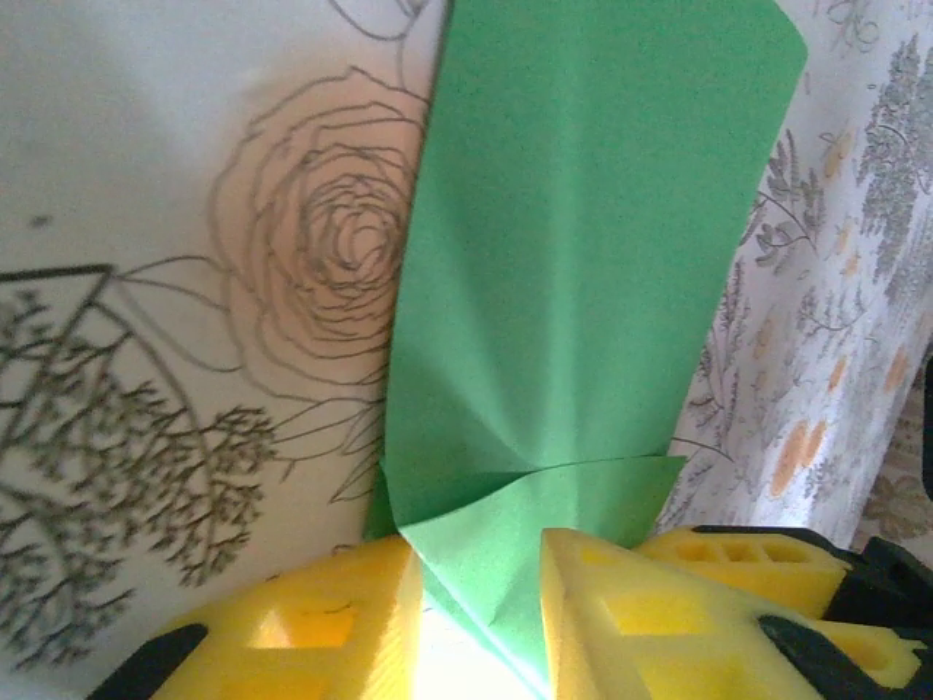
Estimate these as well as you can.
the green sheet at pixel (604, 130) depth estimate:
0.10 meters
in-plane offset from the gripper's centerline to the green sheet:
right: 0.02 meters; up: 0.06 meters
